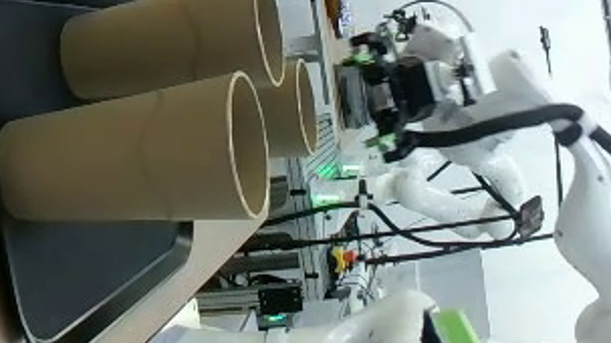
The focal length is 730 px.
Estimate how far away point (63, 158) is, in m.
0.409
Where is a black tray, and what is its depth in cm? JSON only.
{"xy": [73, 277], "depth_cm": 50.9}
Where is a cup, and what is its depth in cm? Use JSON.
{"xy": [176, 152], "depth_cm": 38.3}
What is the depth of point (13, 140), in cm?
42.8
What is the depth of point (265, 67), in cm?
48.8
